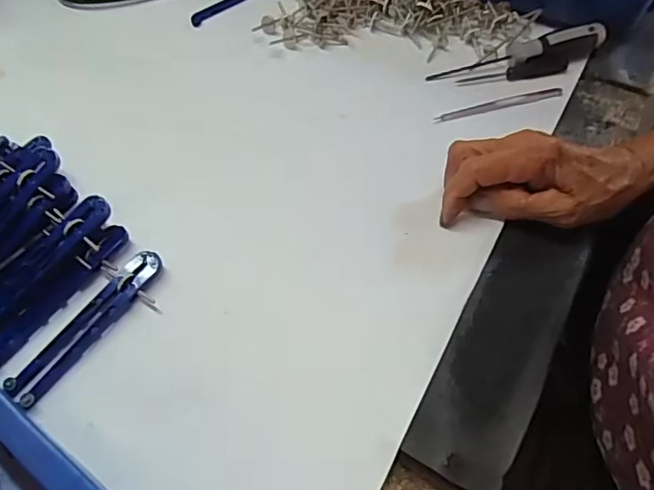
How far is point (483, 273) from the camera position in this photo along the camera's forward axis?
1.104 feet

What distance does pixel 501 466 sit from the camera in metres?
0.274

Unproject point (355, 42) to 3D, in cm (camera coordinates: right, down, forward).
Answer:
(2.3, -18.9, 48.7)

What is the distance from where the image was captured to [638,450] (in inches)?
11.69

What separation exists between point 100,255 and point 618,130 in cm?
40.0

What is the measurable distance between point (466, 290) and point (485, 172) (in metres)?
0.076

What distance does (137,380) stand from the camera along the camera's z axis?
299mm

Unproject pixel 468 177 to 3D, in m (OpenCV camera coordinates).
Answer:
(0.088, -0.043, 0.344)

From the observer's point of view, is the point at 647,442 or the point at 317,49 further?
the point at 317,49

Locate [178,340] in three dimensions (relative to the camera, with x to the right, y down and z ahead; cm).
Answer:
(-9.4, 6.0, 31.5)

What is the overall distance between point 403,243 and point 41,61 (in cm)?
38.0

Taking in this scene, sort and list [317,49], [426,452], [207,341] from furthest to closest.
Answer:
1. [317,49]
2. [207,341]
3. [426,452]

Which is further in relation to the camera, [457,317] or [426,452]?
[457,317]

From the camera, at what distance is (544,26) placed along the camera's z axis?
0.496m

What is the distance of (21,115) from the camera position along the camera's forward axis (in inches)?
16.95

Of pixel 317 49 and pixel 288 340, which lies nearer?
pixel 288 340

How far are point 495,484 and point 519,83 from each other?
1.072ft

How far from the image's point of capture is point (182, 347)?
31.3 cm

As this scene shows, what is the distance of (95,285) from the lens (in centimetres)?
33.1

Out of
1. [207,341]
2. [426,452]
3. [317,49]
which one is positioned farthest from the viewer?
[317,49]

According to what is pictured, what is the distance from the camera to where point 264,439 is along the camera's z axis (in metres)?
0.281

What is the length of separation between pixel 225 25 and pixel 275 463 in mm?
410

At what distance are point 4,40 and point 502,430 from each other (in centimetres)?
53.9
